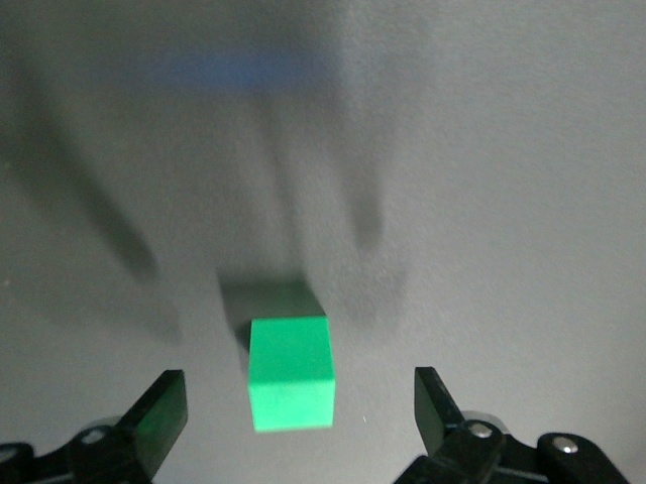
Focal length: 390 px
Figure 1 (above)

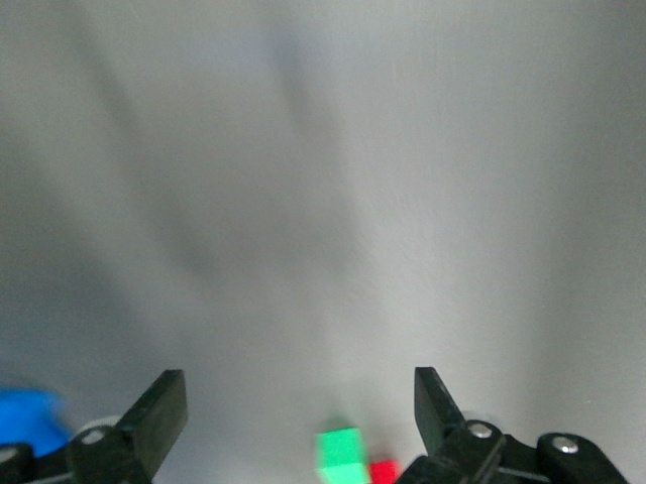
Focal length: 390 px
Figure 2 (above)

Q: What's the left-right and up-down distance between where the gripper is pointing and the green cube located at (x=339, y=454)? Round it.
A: right 2 centimeters, then down 14 centimeters
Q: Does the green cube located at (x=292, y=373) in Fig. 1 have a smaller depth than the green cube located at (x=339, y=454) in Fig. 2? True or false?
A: true
